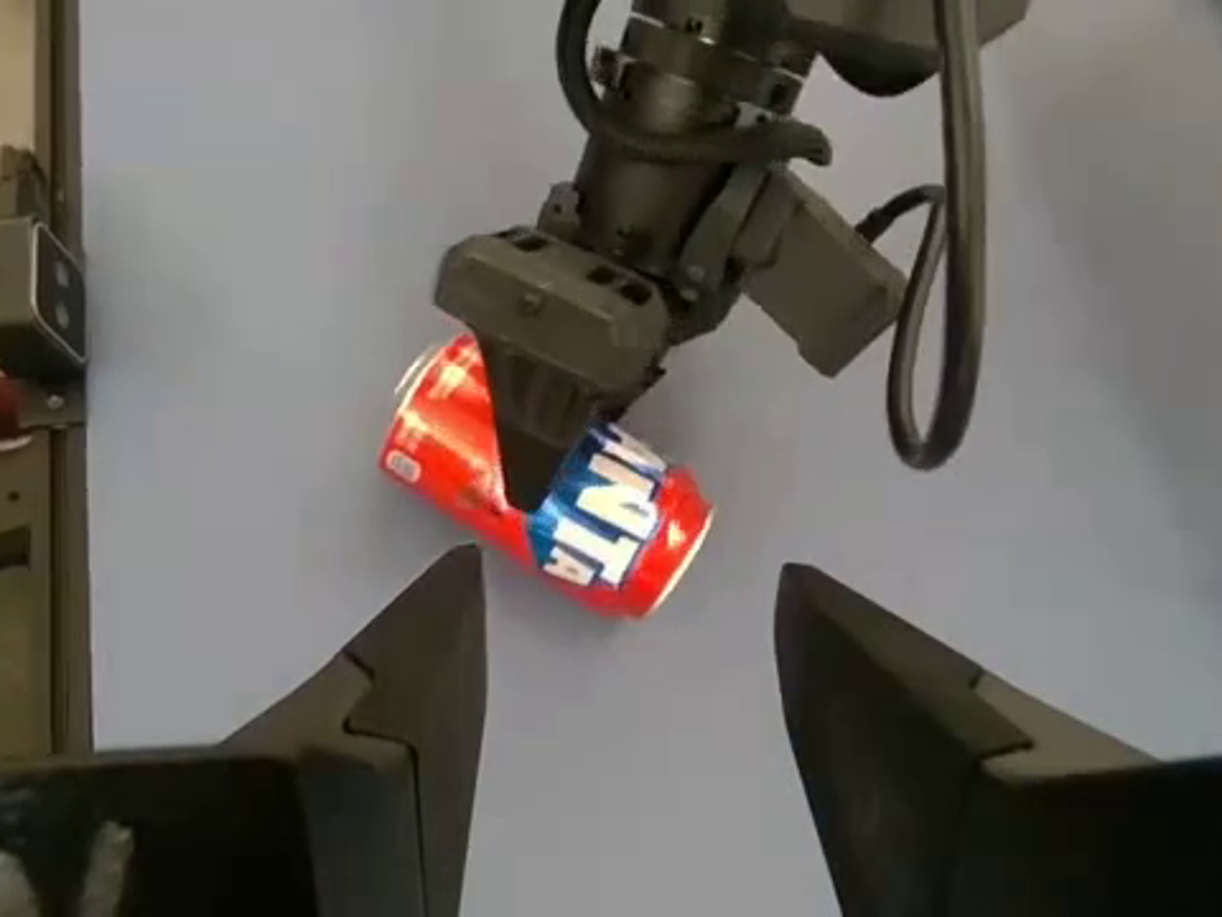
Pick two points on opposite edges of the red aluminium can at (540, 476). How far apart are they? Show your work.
True size ≈ 11.8 cm
Edges: (400, 388), (687, 569)
Size in the image = √((687 − 400)² + (569 − 388)²) = 339 px
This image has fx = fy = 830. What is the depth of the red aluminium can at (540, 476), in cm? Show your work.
Distance from the camera = focal length × true size / size in the image = 830 × 11.8 / 339 = 28.9 cm
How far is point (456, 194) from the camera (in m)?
0.396
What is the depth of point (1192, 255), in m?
0.478
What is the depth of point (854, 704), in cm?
8.3
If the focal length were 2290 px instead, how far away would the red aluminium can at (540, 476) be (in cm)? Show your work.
Distance from the camera = focal length × true size / size in the image = 2290 × 11.8 / 339 = 79.7 cm
